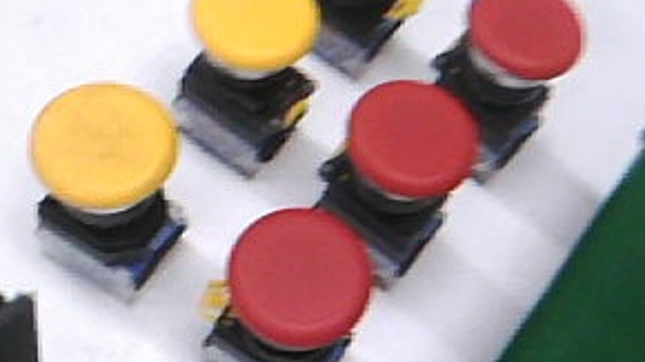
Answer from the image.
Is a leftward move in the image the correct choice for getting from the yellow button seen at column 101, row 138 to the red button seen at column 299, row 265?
No.

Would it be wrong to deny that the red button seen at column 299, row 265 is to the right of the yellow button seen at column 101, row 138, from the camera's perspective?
Yes.

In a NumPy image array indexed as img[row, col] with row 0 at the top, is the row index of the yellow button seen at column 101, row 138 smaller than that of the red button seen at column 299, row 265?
Yes.

